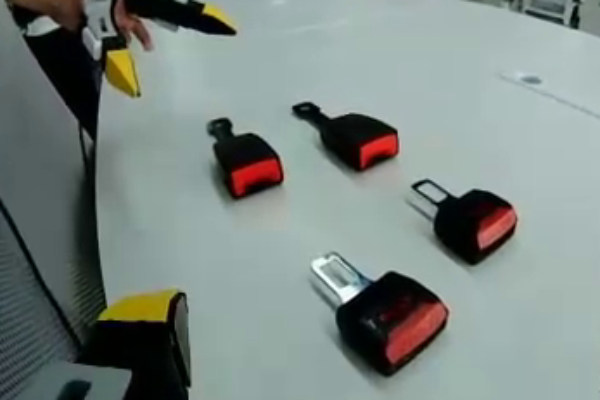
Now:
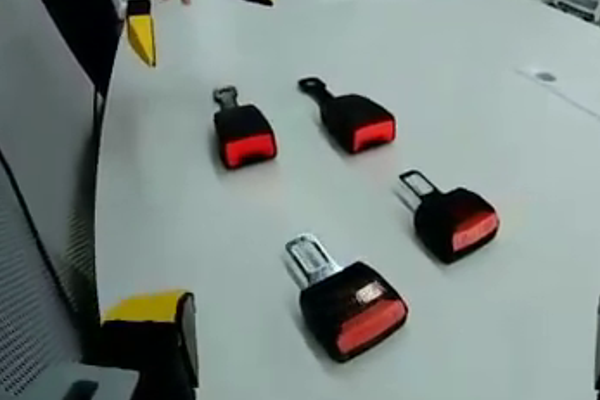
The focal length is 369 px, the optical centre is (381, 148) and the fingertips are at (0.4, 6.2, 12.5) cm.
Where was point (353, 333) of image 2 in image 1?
[400, 342]
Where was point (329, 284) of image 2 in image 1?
[366, 297]
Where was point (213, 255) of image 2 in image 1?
[234, 283]
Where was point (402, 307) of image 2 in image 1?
[442, 310]
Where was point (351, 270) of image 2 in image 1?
[386, 281]
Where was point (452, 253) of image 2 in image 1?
[478, 253]
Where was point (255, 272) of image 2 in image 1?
[281, 296]
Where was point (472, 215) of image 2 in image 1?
[492, 213]
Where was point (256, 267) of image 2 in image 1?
[282, 290]
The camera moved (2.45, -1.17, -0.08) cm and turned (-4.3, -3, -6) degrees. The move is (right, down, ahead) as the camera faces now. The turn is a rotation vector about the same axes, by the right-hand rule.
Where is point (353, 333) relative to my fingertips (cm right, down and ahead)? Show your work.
In image 1: (400, 342)
Lens distortion: significant, but it mostly cancels in the depth
With the camera's turn undone = (400, 342) rotated by (4.3, 3, 6) degrees = (400, 310)
Parallax in x = 400 − 353 = 47 px
Pixels from centre = 400 − 381 = 19 px
Depth = (focal length × move right − pixels from centre × move ahead) ÷ parallax = (369 × 2.45 − 19 × (-0.08)) ÷ 47 = (904.05 − (-1.52)) ÷ 47 = 905.57 ÷ 47 = 19.3 cm
Right of the camera ≈ -1.6 cm
Down from the camera ≈ 10.6 cm
Offset = (right, down, depth) − fingertips = (-1.6, 10.6, 19.3) − (0.4, 6.2, 12.5) = (-2.0, 4.4, 6.8) cm
Between the fingers? no
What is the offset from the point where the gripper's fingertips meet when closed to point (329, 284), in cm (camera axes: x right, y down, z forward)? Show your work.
In image 1: (366, 297)
Lens distortion: small
With the camera's turn undone = (366, 297) rotated by (4.3, 3, 6) degrees = (372, 264)
Parallax in x = 372 − 329 = 43 px
Pixels from centre = 372 − 381 = -9 px
Depth = (focal length × move right − pixels from centre × move ahead) ÷ parallax = (369 × 2.45 − (-9) × (-0.08)) ÷ 43 = (904.05 − 0.72) ÷ 43 = 903.33 ÷ 43 = 21.0 cm
Right of the camera ≈ -3.2 cm
Down from the camera ≈ 8.2 cm
Offset = (right, down, depth) − fingertips = (-3.2, 8.2, 21.0) − (0.4, 6.2, 12.5) = (-3.6, 2.0, 8.5) cm
Between the fingers? no
